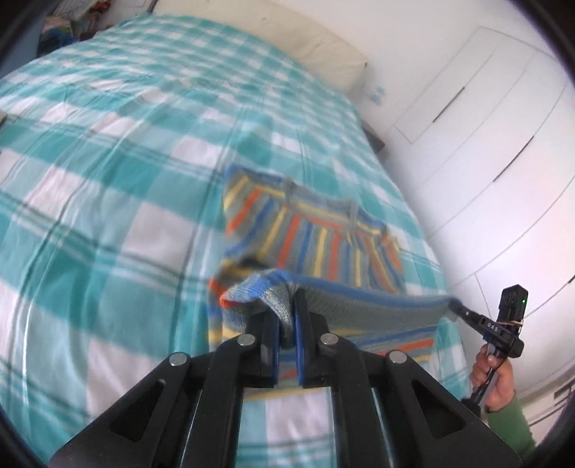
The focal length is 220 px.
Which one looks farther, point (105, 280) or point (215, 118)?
point (215, 118)

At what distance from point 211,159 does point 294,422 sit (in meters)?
0.376

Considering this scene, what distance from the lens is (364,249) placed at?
40.6cm

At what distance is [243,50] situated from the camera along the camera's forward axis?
92.6 cm

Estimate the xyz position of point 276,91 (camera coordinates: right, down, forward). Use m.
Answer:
(-0.036, -0.671, 0.858)

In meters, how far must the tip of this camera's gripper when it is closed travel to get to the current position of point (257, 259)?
0.138

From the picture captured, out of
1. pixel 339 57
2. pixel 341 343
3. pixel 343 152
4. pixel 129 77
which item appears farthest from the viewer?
pixel 339 57

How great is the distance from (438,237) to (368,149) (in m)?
0.764

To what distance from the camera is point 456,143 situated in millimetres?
1140

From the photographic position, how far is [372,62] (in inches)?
50.74

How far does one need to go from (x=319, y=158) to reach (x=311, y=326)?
0.513 meters

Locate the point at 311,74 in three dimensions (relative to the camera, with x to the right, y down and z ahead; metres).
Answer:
(0.178, -1.088, 1.183)

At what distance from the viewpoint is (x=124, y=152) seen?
245mm

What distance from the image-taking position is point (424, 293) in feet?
1.492

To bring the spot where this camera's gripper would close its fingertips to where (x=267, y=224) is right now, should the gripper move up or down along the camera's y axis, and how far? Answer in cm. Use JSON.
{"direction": "up", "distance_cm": 5.5}

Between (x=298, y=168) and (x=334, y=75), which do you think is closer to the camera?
(x=298, y=168)

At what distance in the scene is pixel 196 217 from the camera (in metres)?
0.262

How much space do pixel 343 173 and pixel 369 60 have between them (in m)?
1.565

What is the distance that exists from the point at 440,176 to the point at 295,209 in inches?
57.42

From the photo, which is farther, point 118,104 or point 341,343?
point 118,104

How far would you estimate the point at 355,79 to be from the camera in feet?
4.293

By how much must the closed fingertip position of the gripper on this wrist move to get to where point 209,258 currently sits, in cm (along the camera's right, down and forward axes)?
(-8.5, -1.2, 11.2)

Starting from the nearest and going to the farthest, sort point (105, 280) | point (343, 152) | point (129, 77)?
point (105, 280) → point (129, 77) → point (343, 152)

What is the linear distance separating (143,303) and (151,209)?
0.380ft

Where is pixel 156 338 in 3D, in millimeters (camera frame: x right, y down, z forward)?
(-114, 90, 161)

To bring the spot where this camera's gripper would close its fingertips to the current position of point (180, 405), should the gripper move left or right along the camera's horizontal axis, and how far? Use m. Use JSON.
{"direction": "left", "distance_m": 0.031}

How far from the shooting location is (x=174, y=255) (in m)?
0.221
